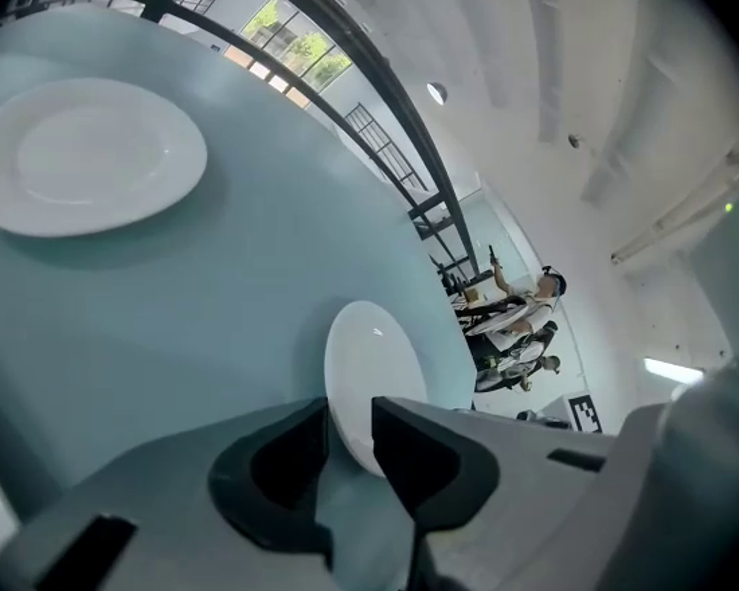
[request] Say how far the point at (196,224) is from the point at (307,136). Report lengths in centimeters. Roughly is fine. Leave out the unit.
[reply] 33
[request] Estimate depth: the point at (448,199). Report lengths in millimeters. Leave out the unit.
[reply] 1114
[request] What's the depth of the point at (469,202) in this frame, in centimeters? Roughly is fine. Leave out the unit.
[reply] 526
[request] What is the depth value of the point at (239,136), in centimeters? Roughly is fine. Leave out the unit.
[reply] 15
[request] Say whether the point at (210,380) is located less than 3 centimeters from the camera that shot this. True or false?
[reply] false
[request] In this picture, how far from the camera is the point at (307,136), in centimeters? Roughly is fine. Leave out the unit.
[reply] 30
